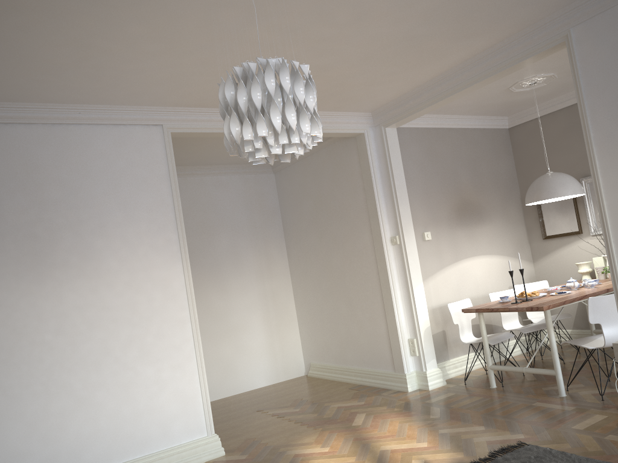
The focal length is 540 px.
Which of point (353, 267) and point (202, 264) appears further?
point (202, 264)

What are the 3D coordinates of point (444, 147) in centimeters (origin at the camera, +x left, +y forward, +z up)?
(-152, 599, 104)

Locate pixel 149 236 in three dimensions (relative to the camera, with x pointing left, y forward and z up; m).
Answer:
(1.24, 4.16, 0.03)

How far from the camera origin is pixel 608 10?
135 inches

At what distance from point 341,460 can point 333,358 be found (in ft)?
8.81

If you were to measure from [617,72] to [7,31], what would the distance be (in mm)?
3600

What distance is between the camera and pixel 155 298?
4115 mm

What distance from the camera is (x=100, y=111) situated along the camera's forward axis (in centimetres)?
402

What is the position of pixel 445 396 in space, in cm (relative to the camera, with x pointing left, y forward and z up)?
(-124, 485, -142)

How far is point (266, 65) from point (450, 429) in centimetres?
312

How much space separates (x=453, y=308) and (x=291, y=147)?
3891 millimetres

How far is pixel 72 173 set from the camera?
12.9ft

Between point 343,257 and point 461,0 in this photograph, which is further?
point 343,257

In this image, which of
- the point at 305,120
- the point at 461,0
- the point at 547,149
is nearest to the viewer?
the point at 305,120

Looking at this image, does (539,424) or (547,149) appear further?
(547,149)

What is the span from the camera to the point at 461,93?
4568 millimetres

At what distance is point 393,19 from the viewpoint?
335cm

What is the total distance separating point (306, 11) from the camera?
121 inches

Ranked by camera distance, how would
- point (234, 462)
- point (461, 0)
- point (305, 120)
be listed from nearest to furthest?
point (305, 120) < point (461, 0) < point (234, 462)

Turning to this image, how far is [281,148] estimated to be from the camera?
1.83 m

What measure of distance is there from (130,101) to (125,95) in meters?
0.13

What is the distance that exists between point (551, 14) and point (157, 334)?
3636mm

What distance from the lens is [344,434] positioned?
4.22 m
